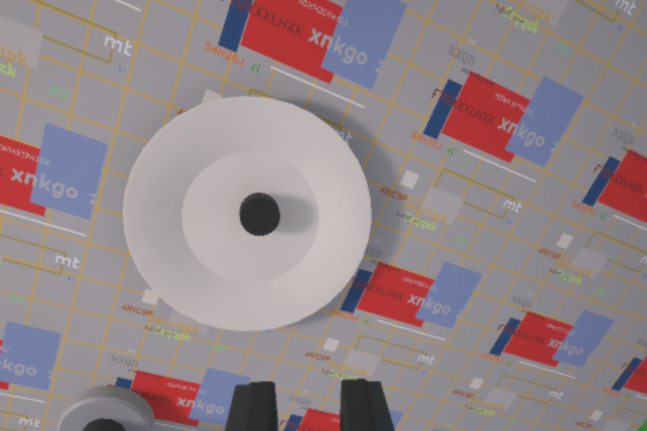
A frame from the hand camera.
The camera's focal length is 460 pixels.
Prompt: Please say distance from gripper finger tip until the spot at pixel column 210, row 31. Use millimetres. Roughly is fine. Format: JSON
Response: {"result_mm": 320}

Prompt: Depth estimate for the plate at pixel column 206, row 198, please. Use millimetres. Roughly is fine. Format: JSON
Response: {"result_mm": 397}

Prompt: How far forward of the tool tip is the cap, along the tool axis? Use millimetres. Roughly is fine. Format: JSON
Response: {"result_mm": 265}

